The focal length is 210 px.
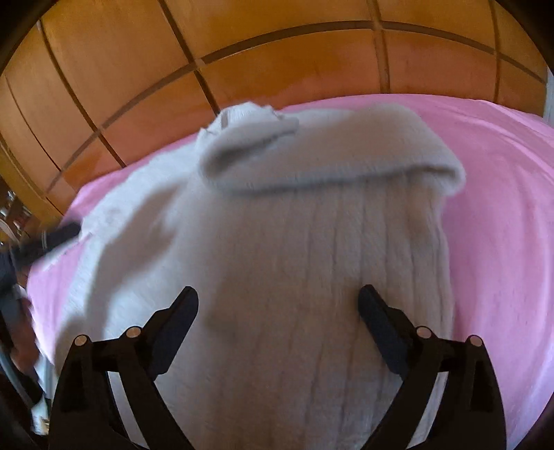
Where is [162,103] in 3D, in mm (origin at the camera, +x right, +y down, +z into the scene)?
(-284, -315, 409)

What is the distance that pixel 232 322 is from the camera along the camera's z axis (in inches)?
5.23

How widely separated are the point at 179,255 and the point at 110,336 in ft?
0.400

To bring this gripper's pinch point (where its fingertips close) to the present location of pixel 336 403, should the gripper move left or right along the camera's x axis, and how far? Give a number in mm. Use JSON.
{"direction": "right", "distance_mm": 31}

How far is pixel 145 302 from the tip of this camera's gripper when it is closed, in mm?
127

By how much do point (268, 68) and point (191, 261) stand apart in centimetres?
41.7

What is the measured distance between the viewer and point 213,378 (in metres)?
0.108

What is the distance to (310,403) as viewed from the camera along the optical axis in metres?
0.088

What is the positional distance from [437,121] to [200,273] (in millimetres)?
395

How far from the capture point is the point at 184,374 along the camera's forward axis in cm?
11.3

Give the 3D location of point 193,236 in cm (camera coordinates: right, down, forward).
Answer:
(-7.7, 0.6, 19.0)

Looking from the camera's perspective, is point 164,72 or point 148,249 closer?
point 148,249

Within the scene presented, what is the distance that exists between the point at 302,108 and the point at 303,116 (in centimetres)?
12.9

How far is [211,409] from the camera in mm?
95

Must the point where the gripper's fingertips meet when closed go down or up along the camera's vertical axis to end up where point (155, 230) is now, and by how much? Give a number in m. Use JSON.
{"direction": "up", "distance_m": 0.036}

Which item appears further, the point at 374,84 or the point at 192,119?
the point at 192,119

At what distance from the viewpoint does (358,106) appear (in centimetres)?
32.5

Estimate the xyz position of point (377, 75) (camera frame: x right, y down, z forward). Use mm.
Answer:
(222, -341, 342)

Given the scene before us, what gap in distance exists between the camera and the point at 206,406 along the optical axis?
96mm

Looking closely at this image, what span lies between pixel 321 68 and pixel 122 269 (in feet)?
1.637

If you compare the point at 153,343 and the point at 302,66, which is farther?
the point at 302,66

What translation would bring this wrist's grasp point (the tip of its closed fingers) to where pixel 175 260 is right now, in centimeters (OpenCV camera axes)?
(-9.3, -0.9, 5.0)

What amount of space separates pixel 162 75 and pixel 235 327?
534 mm

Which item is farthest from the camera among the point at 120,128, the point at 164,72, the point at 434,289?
the point at 120,128

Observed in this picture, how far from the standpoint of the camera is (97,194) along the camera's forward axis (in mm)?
484

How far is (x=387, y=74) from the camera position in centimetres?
33.3

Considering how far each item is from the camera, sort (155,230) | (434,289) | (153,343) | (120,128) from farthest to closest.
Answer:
(120,128)
(155,230)
(434,289)
(153,343)
